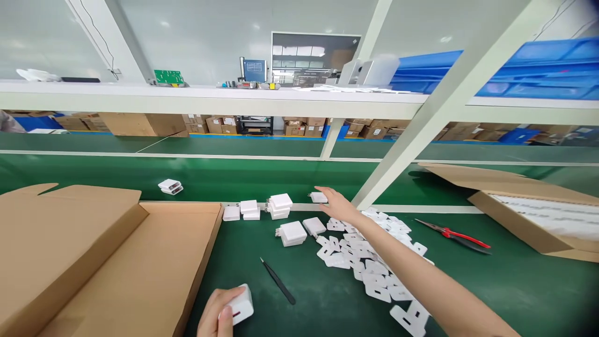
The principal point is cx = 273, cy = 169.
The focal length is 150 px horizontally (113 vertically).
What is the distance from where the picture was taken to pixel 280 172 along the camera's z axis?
43.23 inches

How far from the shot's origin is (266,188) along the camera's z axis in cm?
122.8

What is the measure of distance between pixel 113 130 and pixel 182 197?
0.866 m

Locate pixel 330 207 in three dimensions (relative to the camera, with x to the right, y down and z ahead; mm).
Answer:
(154, 137, 405)

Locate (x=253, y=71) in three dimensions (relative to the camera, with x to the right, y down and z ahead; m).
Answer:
(-0.331, -2.148, 2.448)

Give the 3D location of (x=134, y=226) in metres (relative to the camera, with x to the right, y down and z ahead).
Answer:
(-0.413, 0.223, 0.440)

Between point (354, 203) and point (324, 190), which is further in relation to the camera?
point (354, 203)

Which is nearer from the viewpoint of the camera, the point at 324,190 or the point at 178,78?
the point at 178,78

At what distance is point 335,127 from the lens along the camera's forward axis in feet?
2.400

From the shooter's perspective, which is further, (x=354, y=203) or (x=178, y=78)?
(x=354, y=203)

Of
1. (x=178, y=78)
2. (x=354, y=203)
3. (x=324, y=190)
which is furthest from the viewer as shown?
(x=354, y=203)

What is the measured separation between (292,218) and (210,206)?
27.0 cm

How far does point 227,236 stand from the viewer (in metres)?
0.438

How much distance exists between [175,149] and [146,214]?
111.5 centimetres

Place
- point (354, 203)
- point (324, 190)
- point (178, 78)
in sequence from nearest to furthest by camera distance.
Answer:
point (178, 78)
point (324, 190)
point (354, 203)

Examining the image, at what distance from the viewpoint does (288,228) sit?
371 mm

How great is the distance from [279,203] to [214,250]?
0.803ft

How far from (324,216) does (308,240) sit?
11.8 cm

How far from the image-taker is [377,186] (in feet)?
1.405

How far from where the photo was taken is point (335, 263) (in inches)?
14.63

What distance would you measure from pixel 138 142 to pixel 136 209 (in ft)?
3.570

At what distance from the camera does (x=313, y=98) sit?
0.275 metres

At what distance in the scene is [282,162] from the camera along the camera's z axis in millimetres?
1032
